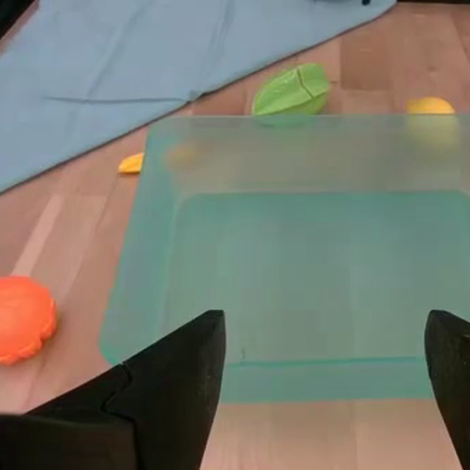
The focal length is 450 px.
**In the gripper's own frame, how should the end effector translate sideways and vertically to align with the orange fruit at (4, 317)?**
0.169 metres to the left / 0.063 metres down

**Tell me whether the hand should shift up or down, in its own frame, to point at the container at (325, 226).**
down

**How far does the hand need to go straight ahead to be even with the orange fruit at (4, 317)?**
roughly 0.124 metres

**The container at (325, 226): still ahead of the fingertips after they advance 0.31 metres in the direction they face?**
no

